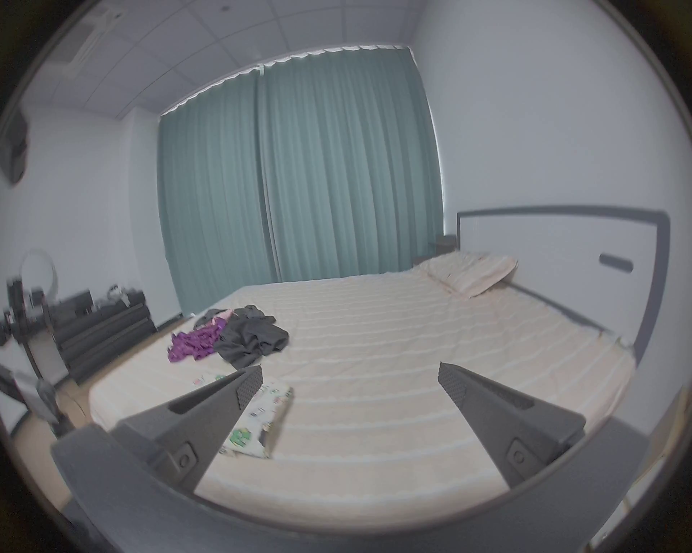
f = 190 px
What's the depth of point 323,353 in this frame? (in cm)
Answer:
59.6 centimetres
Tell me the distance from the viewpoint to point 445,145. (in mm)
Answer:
1362 millimetres
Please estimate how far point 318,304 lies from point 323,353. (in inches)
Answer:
17.6 inches
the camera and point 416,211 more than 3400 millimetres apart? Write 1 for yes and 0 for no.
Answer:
0
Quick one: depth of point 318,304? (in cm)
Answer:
102.5 centimetres
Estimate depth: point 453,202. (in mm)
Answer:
1456 millimetres
